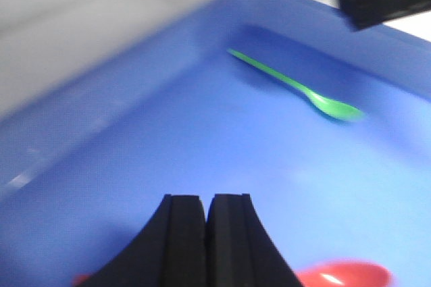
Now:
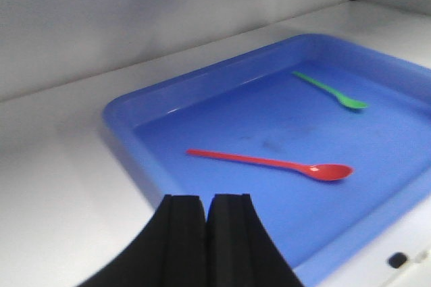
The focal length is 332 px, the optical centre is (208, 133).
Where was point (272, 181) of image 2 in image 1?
out of view
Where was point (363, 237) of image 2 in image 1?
out of view
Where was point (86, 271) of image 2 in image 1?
out of view
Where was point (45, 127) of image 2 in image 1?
out of view
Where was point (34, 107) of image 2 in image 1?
out of view
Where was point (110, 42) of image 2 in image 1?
out of view
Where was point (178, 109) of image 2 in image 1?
[36, 168]
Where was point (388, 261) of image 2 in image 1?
out of view
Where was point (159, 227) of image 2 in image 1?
on the gripper
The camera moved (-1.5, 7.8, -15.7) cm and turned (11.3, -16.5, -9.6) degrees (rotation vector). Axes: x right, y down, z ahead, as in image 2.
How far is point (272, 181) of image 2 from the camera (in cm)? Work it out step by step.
In image 1: out of view, so can't triangulate
Depth: about 27.8 cm
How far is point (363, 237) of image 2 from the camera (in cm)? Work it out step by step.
In image 1: out of view, so can't triangulate
Depth: about 20.5 cm
